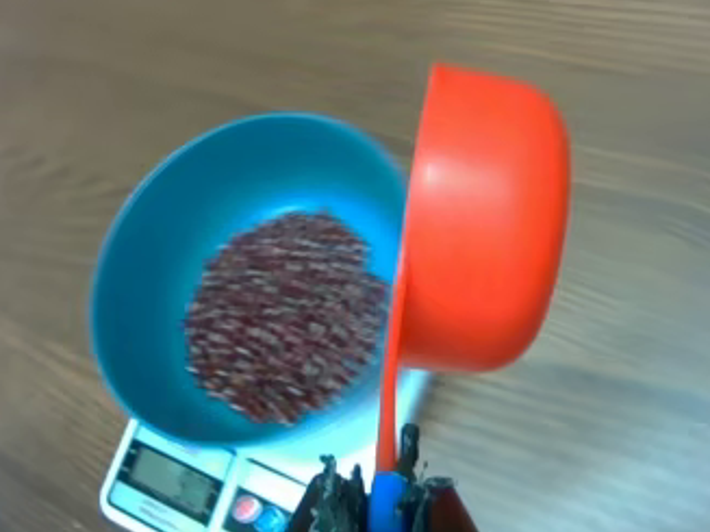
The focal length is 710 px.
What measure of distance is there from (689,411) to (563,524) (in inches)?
3.34

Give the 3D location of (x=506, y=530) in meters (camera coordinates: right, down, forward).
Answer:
(0.077, 0.133, 0.350)

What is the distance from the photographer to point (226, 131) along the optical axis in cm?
37.0

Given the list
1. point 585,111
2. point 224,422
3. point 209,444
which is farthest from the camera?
point 585,111

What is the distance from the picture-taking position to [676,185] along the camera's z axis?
1.277 ft

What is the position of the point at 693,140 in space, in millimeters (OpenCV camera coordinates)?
(198, -74, 396)

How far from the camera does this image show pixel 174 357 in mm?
385

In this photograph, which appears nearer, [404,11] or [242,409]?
[242,409]

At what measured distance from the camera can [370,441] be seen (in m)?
0.365

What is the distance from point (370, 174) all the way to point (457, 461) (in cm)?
15.7

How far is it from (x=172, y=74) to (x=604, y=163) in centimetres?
33.2

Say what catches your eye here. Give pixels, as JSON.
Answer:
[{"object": "scoop", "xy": [480, 226]}]

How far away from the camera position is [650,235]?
0.383 meters

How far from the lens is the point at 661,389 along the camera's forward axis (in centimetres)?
35.1

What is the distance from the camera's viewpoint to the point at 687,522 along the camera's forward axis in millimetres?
325

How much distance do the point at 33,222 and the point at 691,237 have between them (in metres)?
0.450

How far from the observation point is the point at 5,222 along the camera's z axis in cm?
54.3

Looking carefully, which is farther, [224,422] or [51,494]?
[51,494]
